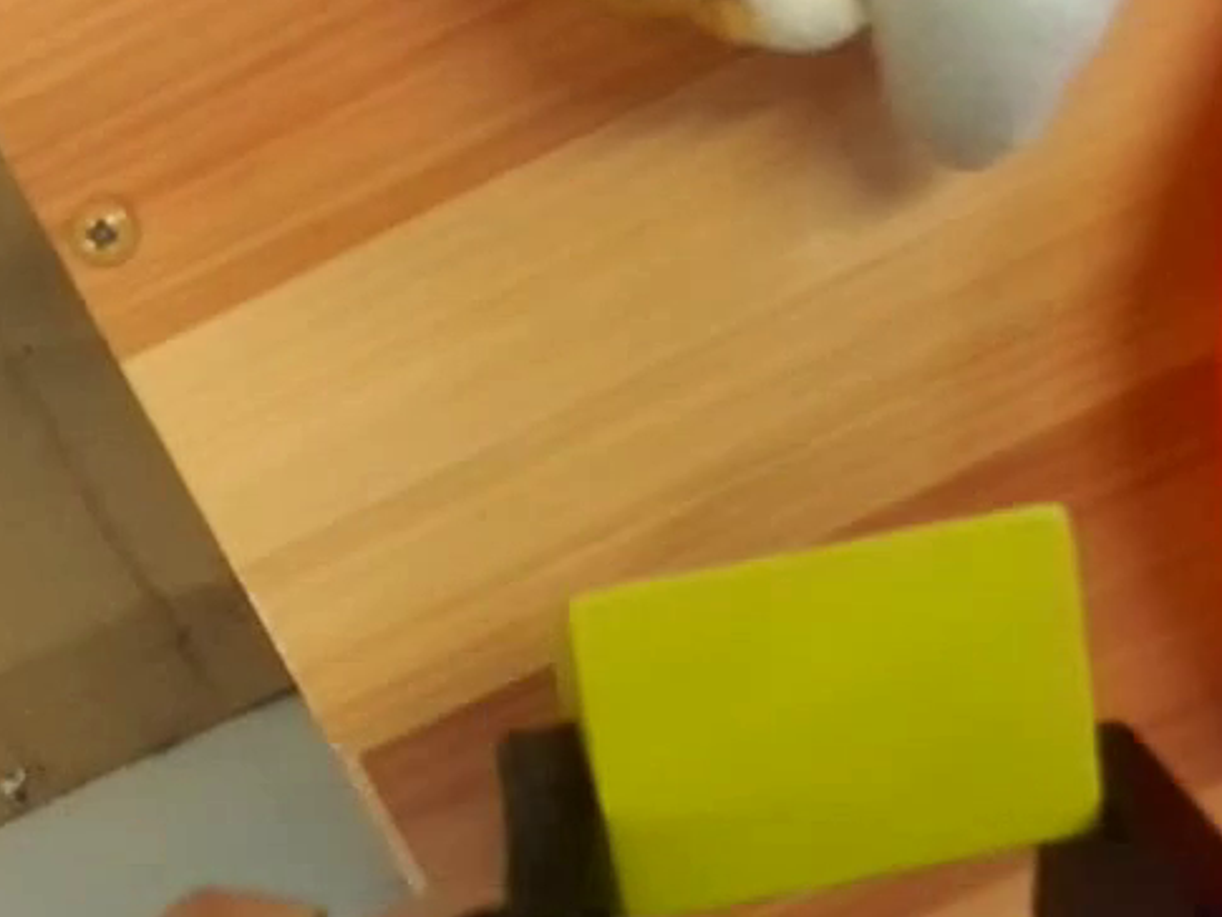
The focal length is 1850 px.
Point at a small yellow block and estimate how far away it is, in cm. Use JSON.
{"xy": [825, 696], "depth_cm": 15.2}
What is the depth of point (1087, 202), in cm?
21.8
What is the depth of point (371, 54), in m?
0.205
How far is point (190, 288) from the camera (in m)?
0.213
